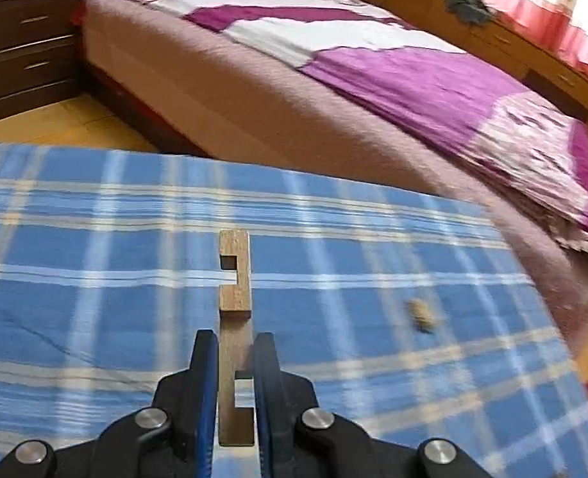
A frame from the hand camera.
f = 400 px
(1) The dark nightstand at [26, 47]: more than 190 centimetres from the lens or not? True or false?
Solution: False
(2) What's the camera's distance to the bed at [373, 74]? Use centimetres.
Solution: 86.4 centimetres
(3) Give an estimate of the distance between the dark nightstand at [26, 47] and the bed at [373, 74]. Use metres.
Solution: 1.240 metres
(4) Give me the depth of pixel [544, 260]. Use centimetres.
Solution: 64.1 centimetres
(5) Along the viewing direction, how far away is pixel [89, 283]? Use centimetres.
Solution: 20.8 centimetres
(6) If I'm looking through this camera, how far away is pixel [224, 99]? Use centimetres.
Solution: 95.6 centimetres
